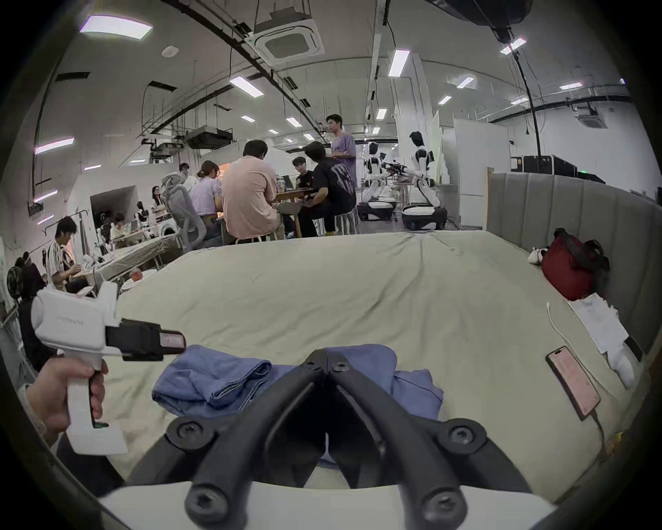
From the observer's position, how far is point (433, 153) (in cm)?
278.3

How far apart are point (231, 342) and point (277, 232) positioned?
145.5 cm

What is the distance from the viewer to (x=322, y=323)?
0.40 meters

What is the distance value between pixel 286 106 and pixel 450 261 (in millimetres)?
7707

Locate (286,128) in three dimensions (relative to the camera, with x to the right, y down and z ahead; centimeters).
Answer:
(-179.7, -548.7, 649.9)

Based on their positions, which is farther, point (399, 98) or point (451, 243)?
point (399, 98)

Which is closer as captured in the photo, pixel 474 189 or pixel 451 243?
pixel 451 243

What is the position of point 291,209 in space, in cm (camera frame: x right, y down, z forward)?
(-39.8, -55.5, 189.4)

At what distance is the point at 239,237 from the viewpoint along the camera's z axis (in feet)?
4.76

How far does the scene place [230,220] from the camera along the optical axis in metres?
1.39

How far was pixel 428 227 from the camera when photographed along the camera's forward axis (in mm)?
2706

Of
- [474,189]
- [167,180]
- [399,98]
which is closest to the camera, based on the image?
[167,180]

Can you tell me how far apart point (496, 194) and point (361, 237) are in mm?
802

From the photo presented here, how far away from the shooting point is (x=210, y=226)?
1.65 m

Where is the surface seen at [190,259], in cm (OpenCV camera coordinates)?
(-85.7, -3.5, 100.5)

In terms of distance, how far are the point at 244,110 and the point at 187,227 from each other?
22.855 feet

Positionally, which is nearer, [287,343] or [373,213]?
[287,343]

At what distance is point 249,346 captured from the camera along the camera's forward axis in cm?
34.4

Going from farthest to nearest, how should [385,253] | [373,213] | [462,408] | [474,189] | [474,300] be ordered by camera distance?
[373,213] → [474,189] → [385,253] → [474,300] → [462,408]

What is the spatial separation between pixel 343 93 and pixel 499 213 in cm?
758.2

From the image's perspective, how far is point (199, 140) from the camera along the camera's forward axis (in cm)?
462.5

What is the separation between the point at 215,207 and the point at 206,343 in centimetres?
174.3

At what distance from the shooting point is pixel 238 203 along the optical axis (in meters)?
1.33
